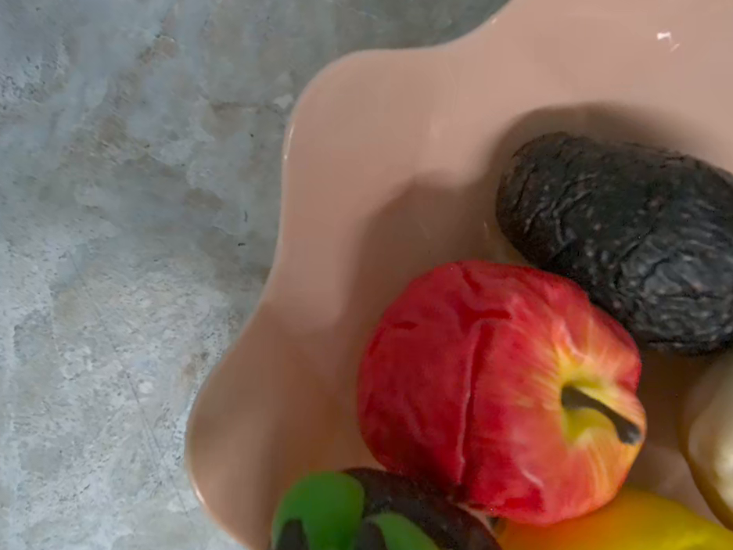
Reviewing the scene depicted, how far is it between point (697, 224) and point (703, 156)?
52 millimetres

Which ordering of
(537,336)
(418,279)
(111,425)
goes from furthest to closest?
(111,425) > (418,279) > (537,336)

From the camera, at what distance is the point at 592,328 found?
137 mm

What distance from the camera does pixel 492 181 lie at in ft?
0.587

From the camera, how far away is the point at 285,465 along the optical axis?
157mm

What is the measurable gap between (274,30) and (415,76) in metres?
0.089

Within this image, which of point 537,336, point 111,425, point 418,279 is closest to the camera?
point 537,336

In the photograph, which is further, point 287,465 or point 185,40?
point 185,40

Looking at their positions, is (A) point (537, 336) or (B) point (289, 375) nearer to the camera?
(A) point (537, 336)

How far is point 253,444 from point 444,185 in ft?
0.316

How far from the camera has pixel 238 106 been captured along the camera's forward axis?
0.212 metres

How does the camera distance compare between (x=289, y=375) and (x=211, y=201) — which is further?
(x=211, y=201)

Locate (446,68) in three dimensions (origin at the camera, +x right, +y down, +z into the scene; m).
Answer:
(0.023, -0.058, 0.157)

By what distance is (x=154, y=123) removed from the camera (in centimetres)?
21.3

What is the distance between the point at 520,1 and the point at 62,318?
20.1 cm

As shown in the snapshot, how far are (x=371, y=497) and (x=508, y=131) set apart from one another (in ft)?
0.370

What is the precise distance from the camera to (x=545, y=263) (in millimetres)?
157

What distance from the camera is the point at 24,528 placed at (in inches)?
8.16

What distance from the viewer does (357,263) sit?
168 mm

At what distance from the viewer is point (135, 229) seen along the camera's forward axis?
0.211 meters

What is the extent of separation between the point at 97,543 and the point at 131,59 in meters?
0.186

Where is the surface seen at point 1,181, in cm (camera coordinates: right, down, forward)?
(-15.8, -3.8, 21.3)

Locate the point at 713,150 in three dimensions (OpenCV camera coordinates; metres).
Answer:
(0.111, -0.038, 0.179)
